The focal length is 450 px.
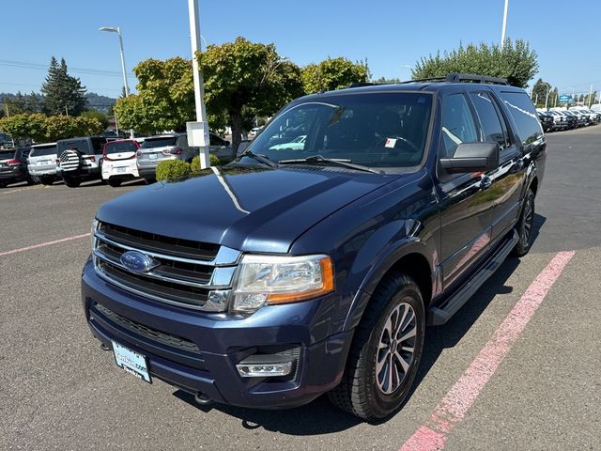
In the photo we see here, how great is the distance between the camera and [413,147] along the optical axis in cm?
309

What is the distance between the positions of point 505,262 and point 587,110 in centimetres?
6451

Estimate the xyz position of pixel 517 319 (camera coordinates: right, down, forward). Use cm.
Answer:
(184, 80, 385)

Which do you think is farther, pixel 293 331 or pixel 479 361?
pixel 479 361

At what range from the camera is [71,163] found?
52.1 feet

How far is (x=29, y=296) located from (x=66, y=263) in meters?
1.17

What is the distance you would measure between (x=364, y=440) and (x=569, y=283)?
329 cm

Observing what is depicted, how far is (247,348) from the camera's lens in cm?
204

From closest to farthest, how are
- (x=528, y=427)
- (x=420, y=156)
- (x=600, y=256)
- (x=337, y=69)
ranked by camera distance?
(x=528, y=427)
(x=420, y=156)
(x=600, y=256)
(x=337, y=69)

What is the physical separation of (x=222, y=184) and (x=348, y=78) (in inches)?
619

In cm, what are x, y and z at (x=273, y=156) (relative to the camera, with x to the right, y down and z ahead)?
(-21, -55, 359)

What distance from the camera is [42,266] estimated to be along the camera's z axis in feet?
18.9

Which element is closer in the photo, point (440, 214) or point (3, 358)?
point (440, 214)

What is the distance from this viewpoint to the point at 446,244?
306 centimetres

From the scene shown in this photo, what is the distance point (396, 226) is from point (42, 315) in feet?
11.5

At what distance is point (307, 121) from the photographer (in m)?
3.78

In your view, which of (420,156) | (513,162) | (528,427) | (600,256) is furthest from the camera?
(600,256)

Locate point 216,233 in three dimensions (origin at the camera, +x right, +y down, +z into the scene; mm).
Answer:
(-390, 37, 2107)

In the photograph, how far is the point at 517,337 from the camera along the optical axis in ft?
11.6

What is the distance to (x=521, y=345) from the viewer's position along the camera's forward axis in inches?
135

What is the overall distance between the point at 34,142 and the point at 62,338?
4321 centimetres

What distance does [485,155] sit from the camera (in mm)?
2867

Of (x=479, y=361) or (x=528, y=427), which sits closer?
(x=528, y=427)
